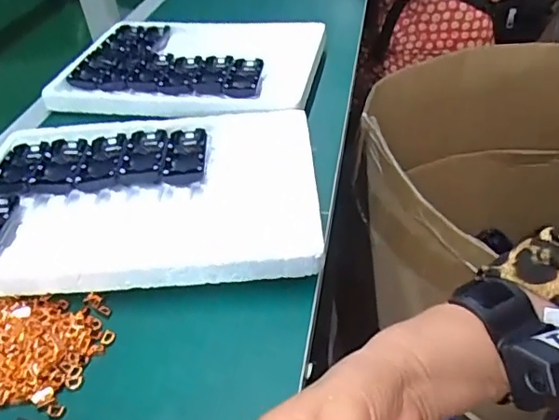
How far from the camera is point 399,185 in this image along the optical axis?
66.7 centimetres

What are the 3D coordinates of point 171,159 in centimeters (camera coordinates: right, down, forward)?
(-11.4, -5.4, 55.9)

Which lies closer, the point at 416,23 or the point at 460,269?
the point at 460,269

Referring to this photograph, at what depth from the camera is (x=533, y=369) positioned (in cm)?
26.7

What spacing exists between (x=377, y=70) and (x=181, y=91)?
0.590 m

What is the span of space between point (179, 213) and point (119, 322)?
23.3 centimetres

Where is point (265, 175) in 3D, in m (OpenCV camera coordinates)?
(-0.016, -0.040, 0.626)

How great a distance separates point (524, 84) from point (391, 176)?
1.504ft

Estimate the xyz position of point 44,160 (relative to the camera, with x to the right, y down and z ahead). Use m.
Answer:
(-0.253, -0.054, 0.566)

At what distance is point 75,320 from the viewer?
1.408 ft

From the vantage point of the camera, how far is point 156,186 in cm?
54.6

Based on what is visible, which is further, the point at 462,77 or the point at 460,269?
the point at 462,77

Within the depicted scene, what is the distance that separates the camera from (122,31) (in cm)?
82.1

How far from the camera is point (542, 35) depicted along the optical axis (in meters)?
1.185

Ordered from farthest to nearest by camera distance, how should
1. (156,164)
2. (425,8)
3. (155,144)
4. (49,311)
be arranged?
(425,8) → (155,144) → (156,164) → (49,311)

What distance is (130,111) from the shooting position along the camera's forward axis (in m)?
0.672

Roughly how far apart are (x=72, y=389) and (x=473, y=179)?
35.63 inches

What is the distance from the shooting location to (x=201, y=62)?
0.712 meters

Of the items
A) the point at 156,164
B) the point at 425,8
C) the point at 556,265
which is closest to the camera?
the point at 556,265

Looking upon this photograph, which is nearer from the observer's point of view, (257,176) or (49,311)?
(49,311)

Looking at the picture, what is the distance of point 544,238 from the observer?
35.1 cm

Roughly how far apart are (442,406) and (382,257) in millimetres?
420

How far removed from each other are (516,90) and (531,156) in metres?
0.156
